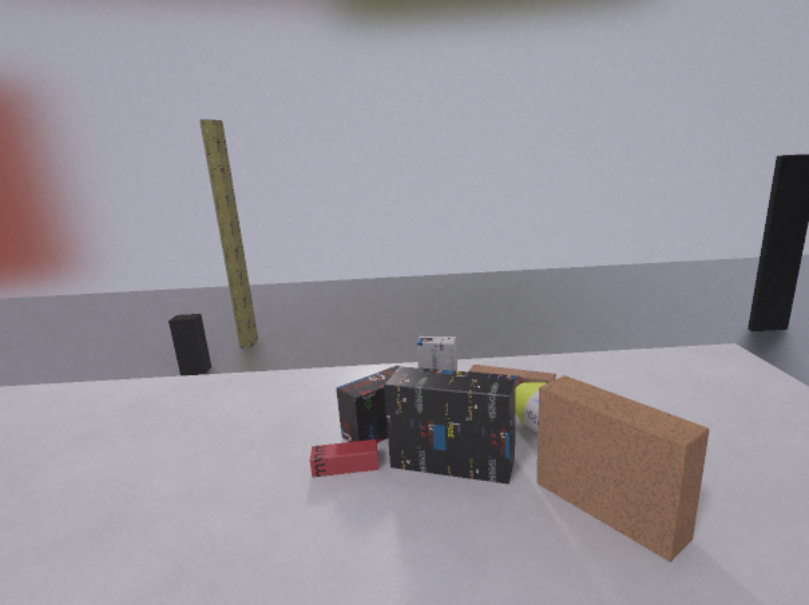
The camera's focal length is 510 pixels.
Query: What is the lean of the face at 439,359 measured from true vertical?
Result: 0 degrees
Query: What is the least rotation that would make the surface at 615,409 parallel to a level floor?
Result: 1 degree
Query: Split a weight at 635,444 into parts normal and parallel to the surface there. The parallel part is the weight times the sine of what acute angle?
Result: 90 degrees
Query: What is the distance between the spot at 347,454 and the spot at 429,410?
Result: 3.2 in
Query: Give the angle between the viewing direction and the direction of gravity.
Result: 74 degrees
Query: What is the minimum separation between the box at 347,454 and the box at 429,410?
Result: 0.4 in
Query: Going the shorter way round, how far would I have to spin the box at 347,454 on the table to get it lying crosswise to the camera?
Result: 5 degrees
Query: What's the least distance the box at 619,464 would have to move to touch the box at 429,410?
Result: 0.8 in
